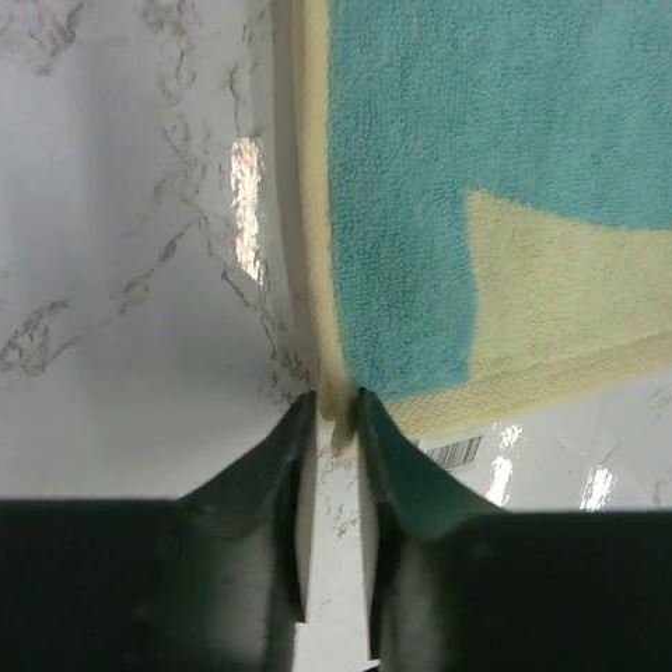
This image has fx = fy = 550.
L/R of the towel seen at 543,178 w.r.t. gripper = right
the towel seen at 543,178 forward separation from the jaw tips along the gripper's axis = 5.1 cm
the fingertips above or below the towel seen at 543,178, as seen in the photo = below
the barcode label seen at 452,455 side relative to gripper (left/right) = right
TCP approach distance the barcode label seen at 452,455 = 0.9 cm
